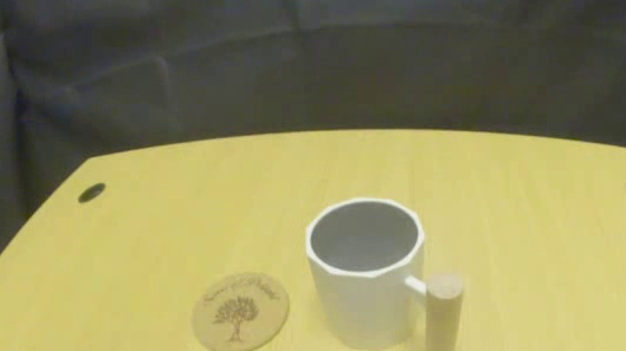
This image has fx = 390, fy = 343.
camera range to the point at (x=446, y=201) (mm) = 397
d(the point at (x=368, y=127), the point at (x=77, y=245)) (mm) = 513
the point at (x=537, y=300) or the point at (x=86, y=117) in front = point at (x=537, y=300)
